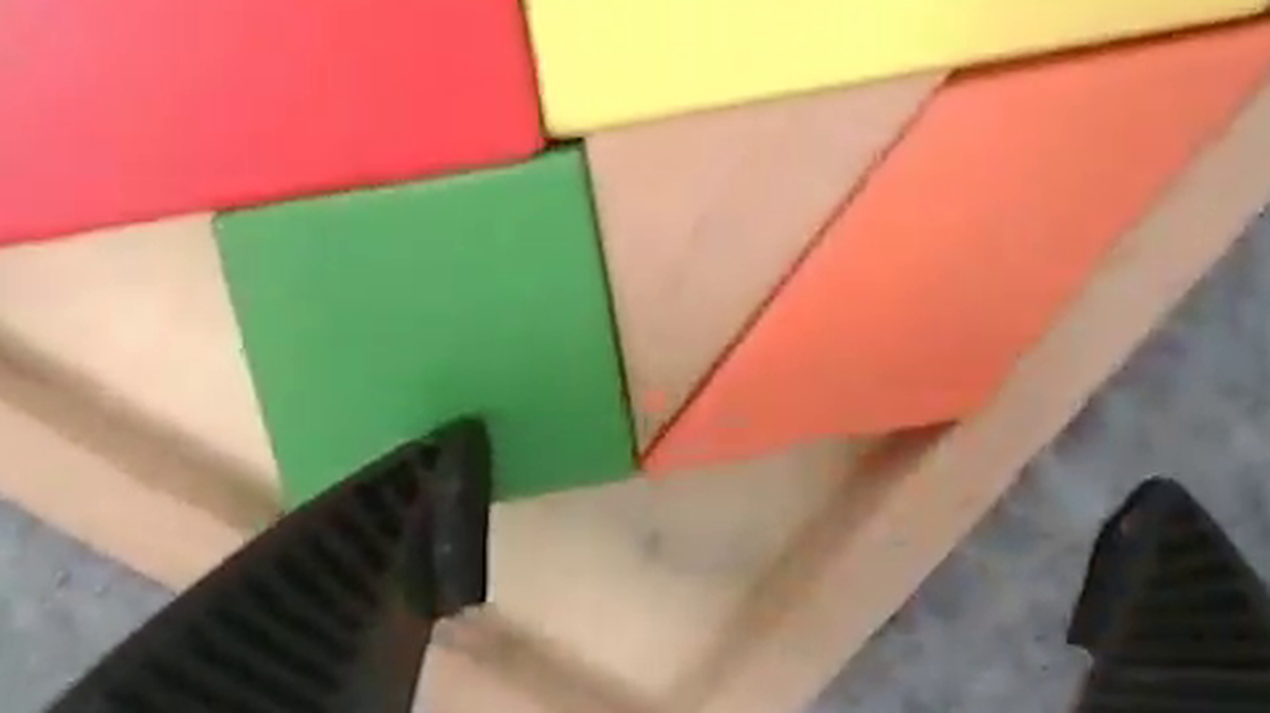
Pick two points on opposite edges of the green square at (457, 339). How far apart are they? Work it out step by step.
Real size ≈ 3.8 cm
Endpoints: (253, 381), (610, 308)
Size in the image = √((610 − 253)² + (381 − 308)²) = 364 px
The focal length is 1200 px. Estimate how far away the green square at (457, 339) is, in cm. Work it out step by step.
Distance = focal length × real size / size in the image = 1200 × 3.8 / 364 = 12.5 cm
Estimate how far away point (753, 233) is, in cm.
12.2
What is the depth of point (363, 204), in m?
0.12
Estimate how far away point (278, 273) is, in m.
0.12
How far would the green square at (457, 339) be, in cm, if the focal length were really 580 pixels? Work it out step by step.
Distance = focal length × real size / size in the image = 580 × 3.8 / 364 = 6.1 cm
